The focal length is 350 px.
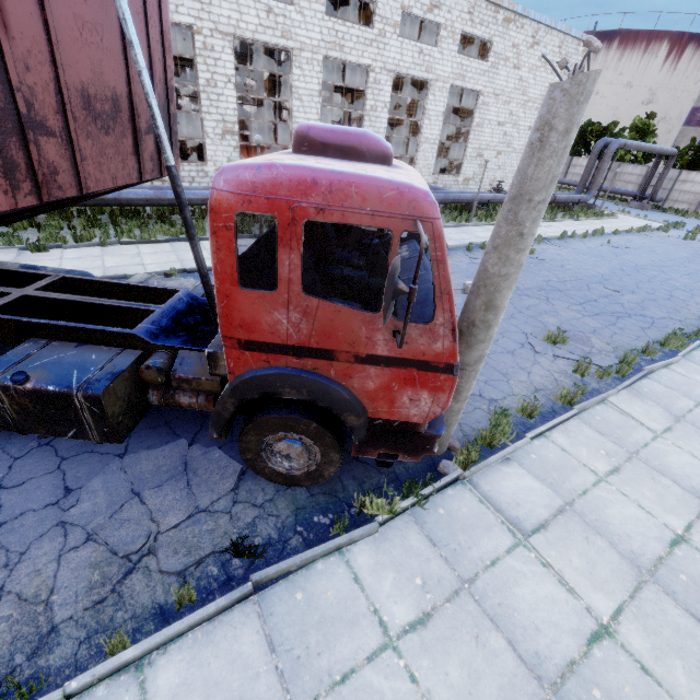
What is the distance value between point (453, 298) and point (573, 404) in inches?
204

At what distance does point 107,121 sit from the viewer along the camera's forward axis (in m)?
3.72

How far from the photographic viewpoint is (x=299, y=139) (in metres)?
3.34

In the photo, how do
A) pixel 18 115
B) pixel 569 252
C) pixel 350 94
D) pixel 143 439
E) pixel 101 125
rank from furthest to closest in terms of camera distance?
pixel 350 94 > pixel 569 252 > pixel 143 439 > pixel 101 125 > pixel 18 115

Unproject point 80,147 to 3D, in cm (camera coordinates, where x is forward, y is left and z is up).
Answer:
(343, 264, 199)

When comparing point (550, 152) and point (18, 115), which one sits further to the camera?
point (550, 152)

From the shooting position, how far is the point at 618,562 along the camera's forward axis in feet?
13.7

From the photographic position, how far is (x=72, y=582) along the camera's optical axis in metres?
3.46

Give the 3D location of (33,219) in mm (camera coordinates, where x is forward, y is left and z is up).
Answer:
(12102, 10948, 4519)

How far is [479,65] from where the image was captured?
2234 cm

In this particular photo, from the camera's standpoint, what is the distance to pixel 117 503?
4.18m

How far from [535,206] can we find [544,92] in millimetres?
31467

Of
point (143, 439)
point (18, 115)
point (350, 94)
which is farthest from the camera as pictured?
point (350, 94)

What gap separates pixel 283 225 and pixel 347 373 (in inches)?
57.7

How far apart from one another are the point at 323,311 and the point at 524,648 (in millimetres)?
3764

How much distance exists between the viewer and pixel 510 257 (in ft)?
12.7

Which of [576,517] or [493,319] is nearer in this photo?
[493,319]

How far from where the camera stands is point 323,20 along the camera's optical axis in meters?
16.9

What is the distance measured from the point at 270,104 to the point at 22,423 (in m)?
37.3

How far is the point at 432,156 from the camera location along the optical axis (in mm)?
23984

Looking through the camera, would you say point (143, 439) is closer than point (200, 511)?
No

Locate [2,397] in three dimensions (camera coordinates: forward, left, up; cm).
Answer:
(370, 367, -50)

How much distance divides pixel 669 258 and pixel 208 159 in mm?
23949
